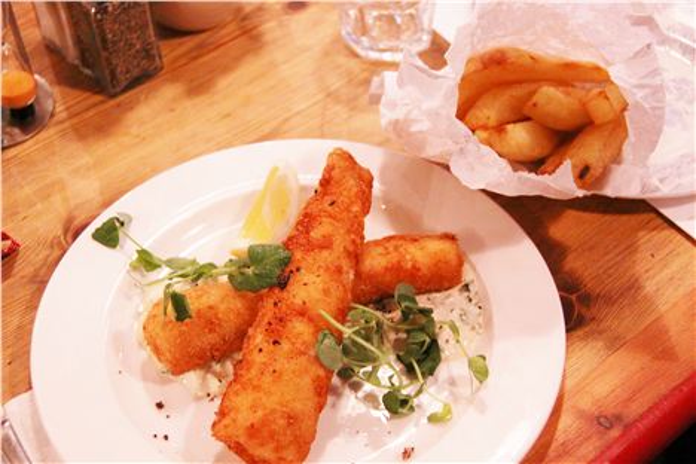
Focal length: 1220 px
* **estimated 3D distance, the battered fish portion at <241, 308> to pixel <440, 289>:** 11 centimeters.
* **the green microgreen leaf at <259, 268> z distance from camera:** 60 centimeters.
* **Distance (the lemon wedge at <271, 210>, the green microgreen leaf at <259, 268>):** 6 centimeters.
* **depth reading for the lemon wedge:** 66 centimeters.
